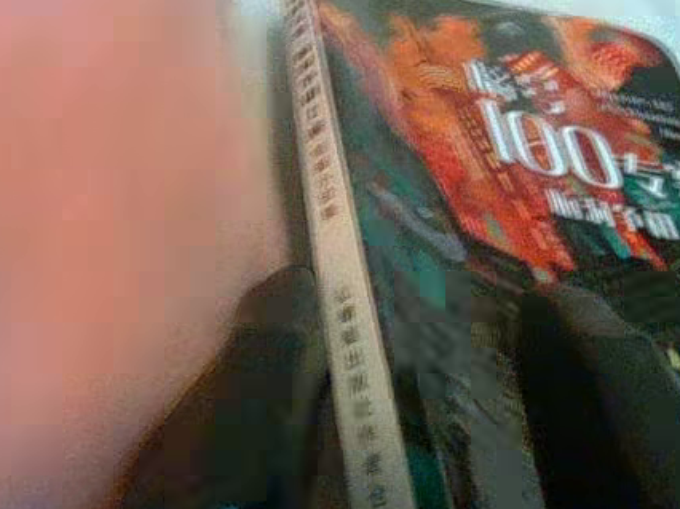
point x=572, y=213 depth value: 16 cm.
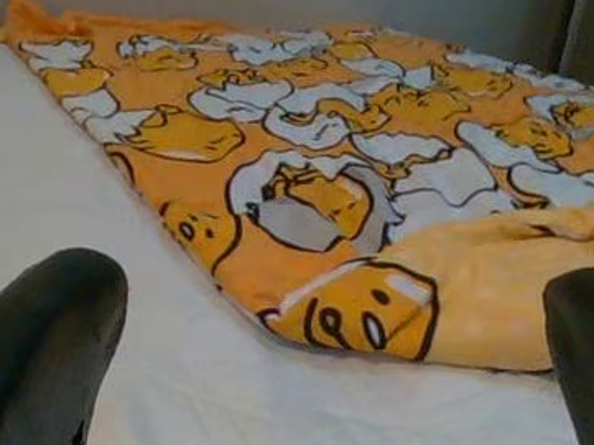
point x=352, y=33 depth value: 132 cm.
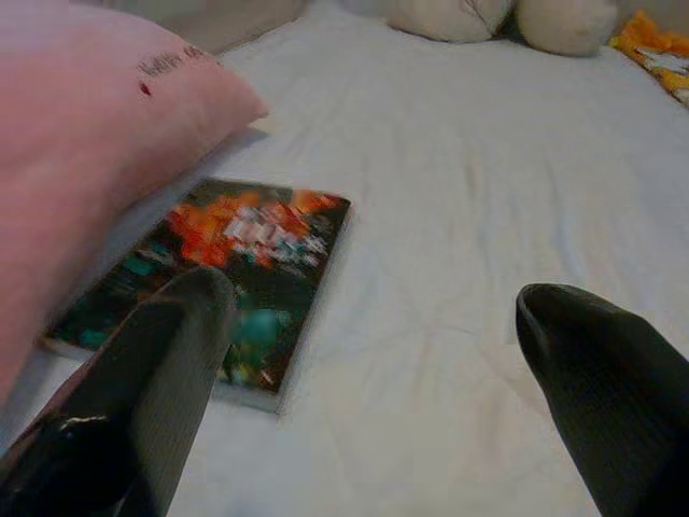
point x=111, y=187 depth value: 30 cm.
